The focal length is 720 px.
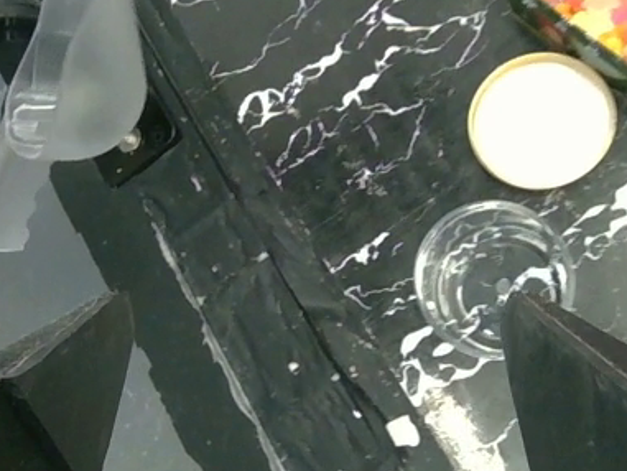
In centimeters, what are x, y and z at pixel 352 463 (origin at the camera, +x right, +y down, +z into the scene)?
(2.5, 14.2, 44.8)

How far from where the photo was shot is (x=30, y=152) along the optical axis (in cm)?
28.5

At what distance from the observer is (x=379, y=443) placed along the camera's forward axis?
44.5 cm

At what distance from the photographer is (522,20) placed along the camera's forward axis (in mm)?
445

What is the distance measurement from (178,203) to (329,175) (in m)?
0.119

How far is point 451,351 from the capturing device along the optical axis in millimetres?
434

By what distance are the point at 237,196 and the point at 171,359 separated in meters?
0.123

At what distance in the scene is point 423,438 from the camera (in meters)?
0.435

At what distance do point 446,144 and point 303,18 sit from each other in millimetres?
145

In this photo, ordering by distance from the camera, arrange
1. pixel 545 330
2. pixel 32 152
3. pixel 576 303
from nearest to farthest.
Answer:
pixel 545 330, pixel 32 152, pixel 576 303

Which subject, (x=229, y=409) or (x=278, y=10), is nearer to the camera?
(x=229, y=409)

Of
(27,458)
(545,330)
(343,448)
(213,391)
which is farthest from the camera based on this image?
(213,391)

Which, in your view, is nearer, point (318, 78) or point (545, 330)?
point (545, 330)

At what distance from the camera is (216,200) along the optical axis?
0.516 meters

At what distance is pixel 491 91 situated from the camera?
0.447 meters

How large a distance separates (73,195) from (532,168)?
34.6 cm

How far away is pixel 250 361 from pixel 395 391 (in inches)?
3.97

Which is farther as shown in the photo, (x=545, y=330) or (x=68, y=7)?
(x=68, y=7)

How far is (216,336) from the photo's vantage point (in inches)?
19.48

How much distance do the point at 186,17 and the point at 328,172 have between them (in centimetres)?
17.8

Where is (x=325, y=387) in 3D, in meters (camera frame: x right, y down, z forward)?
(0.008, 0.098, 0.463)

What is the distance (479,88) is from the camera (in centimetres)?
44.1

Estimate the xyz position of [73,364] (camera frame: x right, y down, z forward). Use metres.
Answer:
(-0.039, 0.021, 0.116)
